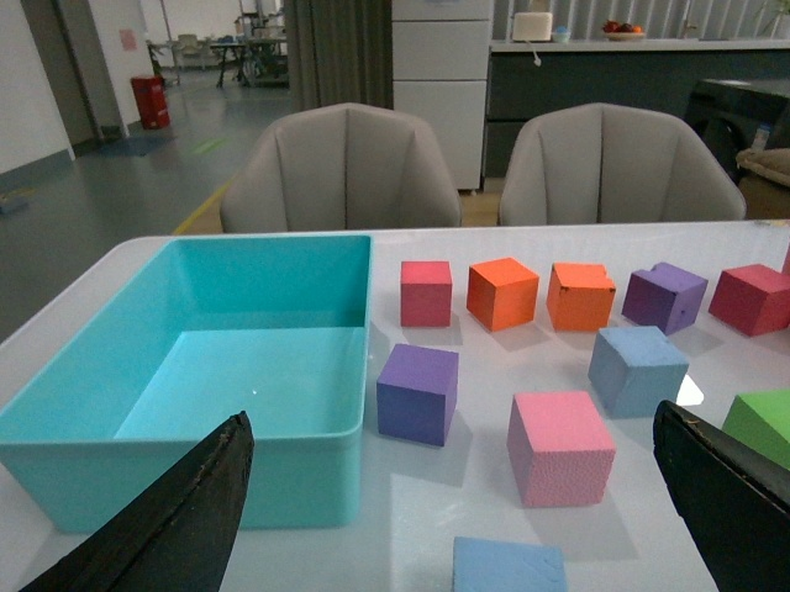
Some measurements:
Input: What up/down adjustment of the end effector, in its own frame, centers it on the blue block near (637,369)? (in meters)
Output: Down by 0.19m.
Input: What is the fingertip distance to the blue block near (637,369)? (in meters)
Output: 0.38m.
